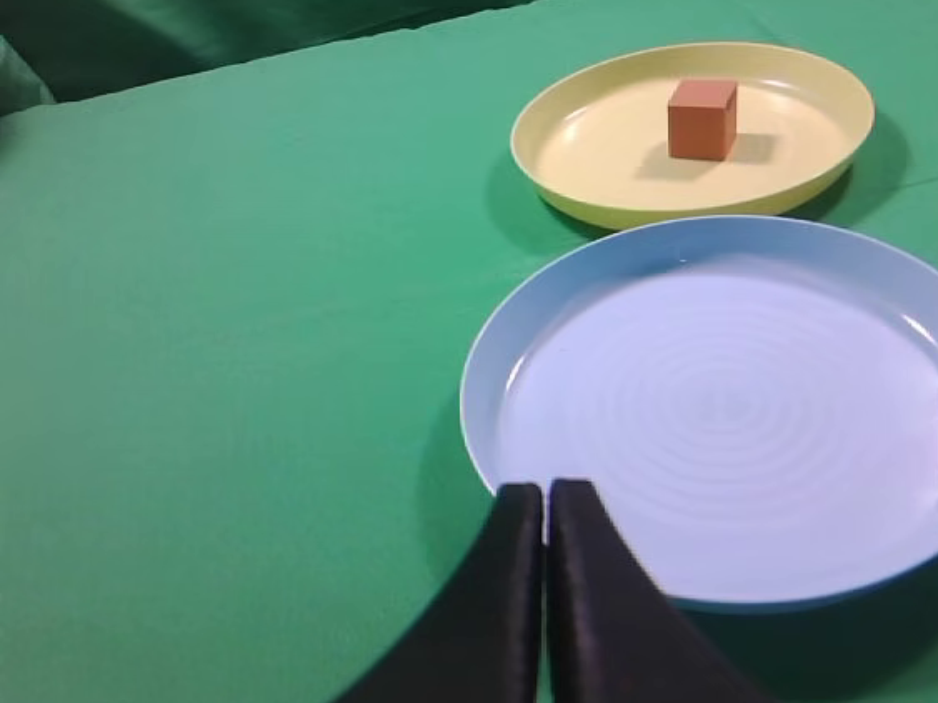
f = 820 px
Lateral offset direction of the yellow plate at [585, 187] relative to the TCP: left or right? Right, as far as I can tell.
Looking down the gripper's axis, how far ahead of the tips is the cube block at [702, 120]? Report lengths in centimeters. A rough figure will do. Looks like 36 centimeters.
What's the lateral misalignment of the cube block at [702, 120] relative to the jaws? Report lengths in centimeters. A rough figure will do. Should be 9 centimeters right.
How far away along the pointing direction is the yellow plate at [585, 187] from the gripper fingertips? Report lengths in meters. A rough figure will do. Estimated 0.36 meters.
